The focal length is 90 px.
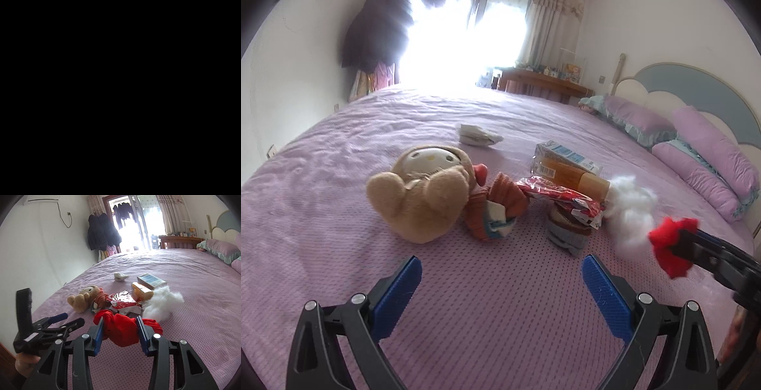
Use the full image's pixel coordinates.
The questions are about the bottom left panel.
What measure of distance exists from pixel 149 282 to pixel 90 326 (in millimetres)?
221

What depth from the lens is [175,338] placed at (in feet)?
0.483

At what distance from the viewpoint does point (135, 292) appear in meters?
0.289

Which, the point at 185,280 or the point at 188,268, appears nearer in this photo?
the point at 185,280

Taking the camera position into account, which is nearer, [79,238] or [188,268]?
[188,268]

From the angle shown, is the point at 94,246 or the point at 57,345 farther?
the point at 94,246

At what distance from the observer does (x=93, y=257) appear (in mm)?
2091

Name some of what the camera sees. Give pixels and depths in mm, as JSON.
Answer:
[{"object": "orange carton", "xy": [143, 291], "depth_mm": 236}, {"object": "wooden desk", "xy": [181, 240], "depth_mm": 1352}, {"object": "crumpled tissue", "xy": [120, 277], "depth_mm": 399}, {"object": "blue-white carton", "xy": [152, 280], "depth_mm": 286}, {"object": "red snack wrapper", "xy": [125, 301], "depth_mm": 217}, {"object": "crumpled red cloth", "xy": [120, 330], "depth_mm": 105}]

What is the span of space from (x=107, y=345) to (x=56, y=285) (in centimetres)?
151.2

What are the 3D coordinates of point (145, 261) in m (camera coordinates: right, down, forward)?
(0.196, -0.259, 0.648)

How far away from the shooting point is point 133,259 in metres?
0.786

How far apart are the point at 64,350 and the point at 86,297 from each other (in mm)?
222

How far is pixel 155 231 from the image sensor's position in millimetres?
1862

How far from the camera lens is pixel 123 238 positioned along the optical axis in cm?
237.5

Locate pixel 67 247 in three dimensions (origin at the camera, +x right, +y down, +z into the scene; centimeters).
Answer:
(-98.4, -89.6, 134.3)

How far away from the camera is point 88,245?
188.3 centimetres

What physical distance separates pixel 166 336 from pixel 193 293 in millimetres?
199

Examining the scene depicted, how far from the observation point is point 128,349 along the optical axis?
0.158m
